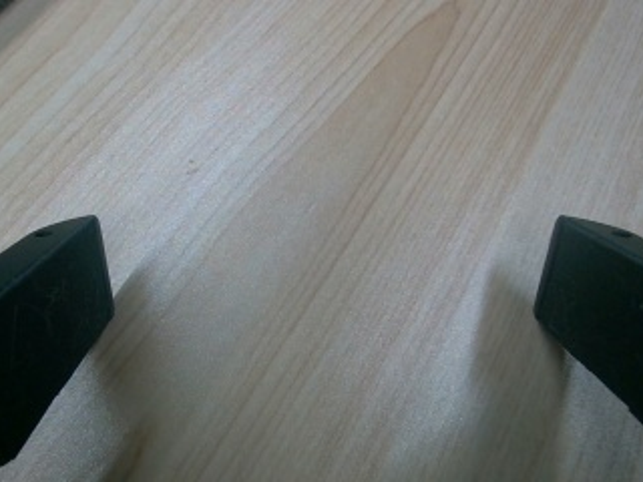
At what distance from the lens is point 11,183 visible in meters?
0.10

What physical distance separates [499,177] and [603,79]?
0.158 feet

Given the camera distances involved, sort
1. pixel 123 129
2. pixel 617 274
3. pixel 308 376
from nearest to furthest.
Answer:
pixel 617 274 < pixel 308 376 < pixel 123 129

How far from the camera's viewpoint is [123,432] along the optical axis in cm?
8.3

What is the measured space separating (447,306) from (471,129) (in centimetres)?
4.9

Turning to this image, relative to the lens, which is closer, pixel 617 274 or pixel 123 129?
pixel 617 274

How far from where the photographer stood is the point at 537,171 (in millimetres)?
114

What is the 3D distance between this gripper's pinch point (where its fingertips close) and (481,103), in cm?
5.7

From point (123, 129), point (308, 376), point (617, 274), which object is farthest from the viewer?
point (123, 129)

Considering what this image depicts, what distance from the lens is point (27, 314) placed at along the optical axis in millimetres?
59

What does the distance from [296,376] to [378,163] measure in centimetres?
5.6

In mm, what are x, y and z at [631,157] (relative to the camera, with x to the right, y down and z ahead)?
(80, -22, 117)

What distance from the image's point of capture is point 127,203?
0.10 m

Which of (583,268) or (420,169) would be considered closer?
(583,268)

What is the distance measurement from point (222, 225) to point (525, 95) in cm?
9.0

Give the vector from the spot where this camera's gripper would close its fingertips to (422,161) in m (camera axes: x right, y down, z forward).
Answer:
(0.023, -0.022, 0.001)

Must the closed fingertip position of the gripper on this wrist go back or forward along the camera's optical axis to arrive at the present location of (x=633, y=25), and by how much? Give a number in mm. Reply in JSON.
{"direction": "forward", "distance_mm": 24}

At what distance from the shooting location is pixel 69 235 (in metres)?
0.07

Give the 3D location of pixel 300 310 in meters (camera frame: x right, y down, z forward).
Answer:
(-0.005, 0.015, 0.096)

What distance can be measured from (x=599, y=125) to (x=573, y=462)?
0.09m

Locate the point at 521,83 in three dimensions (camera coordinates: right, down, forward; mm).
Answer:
(56, -44, 125)

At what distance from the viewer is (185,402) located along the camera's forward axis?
0.09 meters

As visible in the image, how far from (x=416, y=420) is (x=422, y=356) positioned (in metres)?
0.01

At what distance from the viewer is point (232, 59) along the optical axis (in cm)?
12.2

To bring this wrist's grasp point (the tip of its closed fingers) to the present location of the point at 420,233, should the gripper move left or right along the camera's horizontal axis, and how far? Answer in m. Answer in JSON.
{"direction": "right", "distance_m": 0.021}

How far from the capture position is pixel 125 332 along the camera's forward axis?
0.298ft
